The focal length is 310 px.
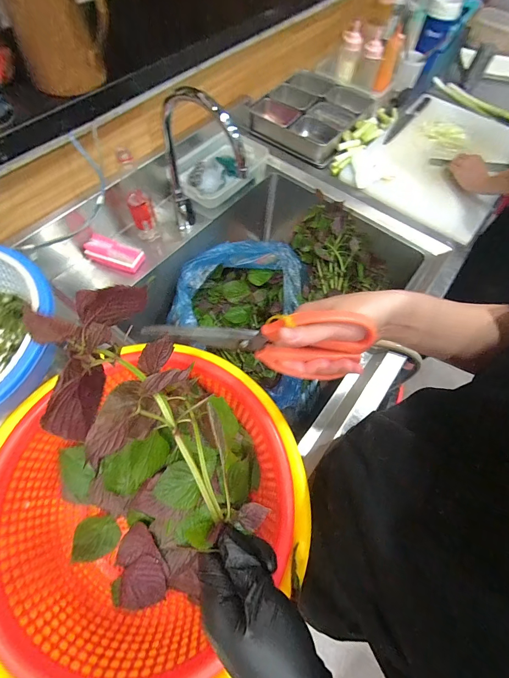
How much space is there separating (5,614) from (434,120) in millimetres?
1496

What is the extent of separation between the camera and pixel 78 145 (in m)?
0.568

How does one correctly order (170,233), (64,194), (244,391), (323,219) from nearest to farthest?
(244,391) → (64,194) → (170,233) → (323,219)

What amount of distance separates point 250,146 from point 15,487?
0.917 m

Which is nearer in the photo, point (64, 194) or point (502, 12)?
point (64, 194)

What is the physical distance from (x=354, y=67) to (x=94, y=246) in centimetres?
98.5

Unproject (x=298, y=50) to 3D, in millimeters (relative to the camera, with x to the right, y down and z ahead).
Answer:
(148, -964, 1039)

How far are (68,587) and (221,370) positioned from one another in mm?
367

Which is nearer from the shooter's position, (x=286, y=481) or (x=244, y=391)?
(x=286, y=481)

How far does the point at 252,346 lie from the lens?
303 mm

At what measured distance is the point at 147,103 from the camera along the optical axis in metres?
0.655

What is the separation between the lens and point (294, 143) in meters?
0.920

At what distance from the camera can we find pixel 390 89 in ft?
3.579

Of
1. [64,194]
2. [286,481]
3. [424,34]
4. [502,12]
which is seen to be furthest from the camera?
[502,12]

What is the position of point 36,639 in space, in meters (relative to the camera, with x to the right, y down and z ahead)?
(-0.247, 0.340, 0.352)

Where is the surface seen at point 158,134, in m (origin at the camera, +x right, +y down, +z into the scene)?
(-0.224, -0.478, 0.728)

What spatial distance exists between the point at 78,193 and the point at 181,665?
81.3 centimetres

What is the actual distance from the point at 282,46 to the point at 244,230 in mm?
574

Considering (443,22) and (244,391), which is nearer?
(244,391)

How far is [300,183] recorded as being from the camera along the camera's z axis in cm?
91.4

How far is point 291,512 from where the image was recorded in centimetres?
39.3

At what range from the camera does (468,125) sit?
0.995 meters

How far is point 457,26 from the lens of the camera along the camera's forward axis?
3.866 ft
